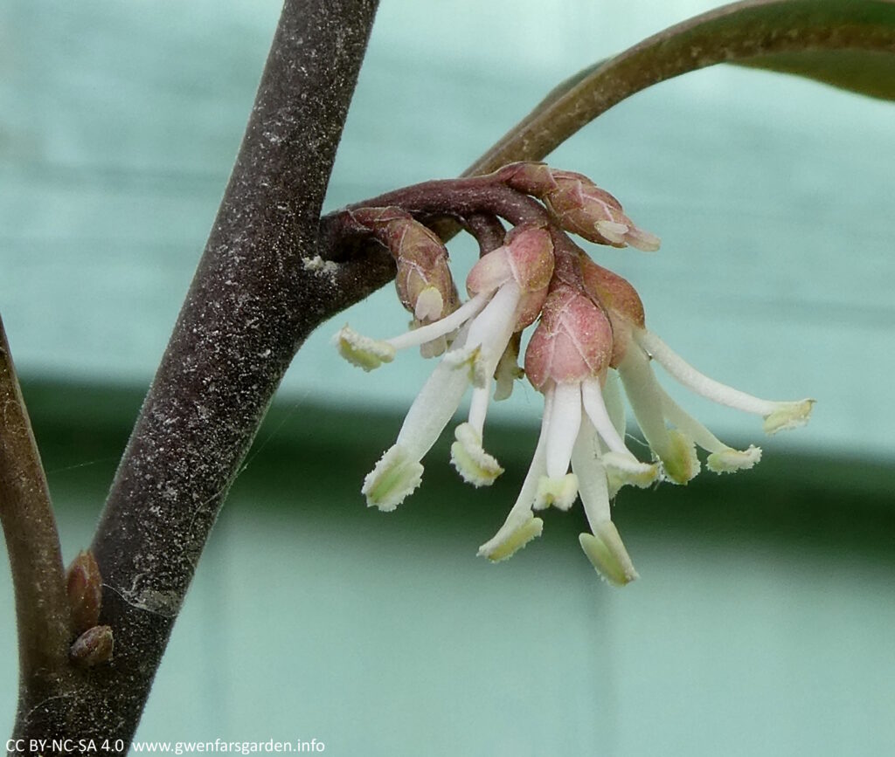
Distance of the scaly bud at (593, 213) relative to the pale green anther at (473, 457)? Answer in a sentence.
It comes to 1.2 centimeters.
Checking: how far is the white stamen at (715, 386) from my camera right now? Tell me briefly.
Approximately 6.6 centimeters.
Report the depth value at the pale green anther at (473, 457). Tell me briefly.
6.4 centimeters from the camera.
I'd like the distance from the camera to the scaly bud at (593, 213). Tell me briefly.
Roughly 6.5 centimeters from the viewpoint.
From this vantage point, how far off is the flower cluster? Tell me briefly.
Looks like 6.4 centimeters.
